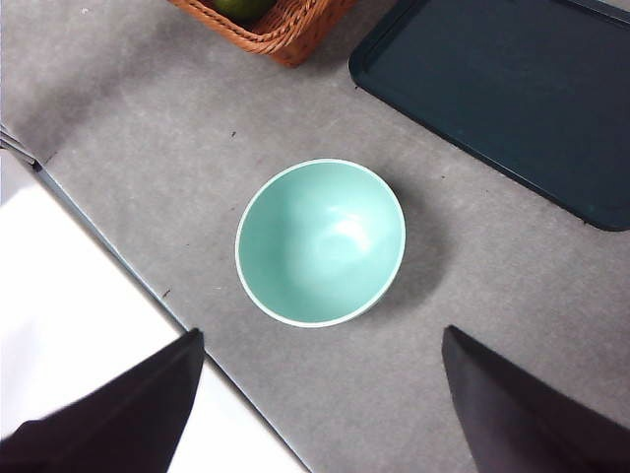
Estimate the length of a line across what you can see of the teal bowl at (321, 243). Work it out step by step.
Real size ≈ 11.7 cm
Edges: (234, 243), (405, 243)
Apparent size = 405 − 234 = 171 px
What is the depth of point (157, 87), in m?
0.463
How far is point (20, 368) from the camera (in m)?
0.391
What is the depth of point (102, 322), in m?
0.385
